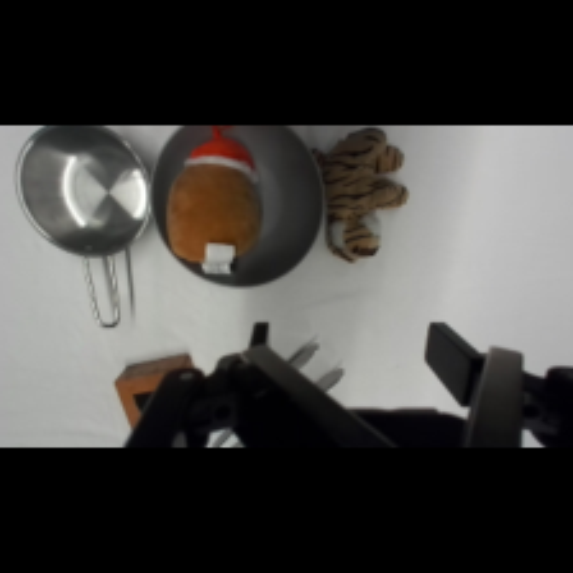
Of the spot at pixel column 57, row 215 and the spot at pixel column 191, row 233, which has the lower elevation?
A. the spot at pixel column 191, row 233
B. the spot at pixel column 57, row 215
B
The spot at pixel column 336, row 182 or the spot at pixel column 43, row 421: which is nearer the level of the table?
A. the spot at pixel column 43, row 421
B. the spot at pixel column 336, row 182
A
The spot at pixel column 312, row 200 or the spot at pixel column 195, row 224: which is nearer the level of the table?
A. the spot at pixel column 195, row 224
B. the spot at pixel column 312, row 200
B
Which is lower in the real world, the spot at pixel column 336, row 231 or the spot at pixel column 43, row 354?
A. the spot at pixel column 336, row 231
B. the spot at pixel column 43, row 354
B
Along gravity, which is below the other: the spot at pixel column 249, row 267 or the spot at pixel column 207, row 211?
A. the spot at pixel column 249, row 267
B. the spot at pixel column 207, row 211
A
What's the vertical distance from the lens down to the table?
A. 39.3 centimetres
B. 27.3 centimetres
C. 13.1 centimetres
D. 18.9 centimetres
A
